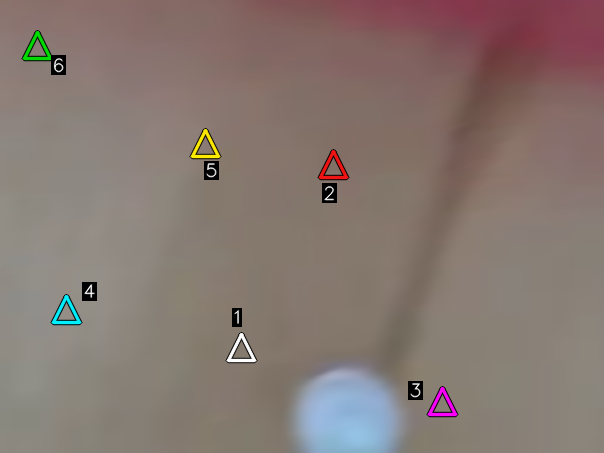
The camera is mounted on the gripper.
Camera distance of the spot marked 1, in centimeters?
about 20.3 cm

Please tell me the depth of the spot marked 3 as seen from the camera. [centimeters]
about 20.4 cm

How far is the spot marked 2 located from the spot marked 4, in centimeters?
about 6.3 cm

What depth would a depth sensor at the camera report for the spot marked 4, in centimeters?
about 20.3 cm

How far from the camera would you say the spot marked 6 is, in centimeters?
about 20.7 cm

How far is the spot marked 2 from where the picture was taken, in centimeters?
about 20.6 cm

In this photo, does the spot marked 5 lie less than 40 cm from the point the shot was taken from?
yes

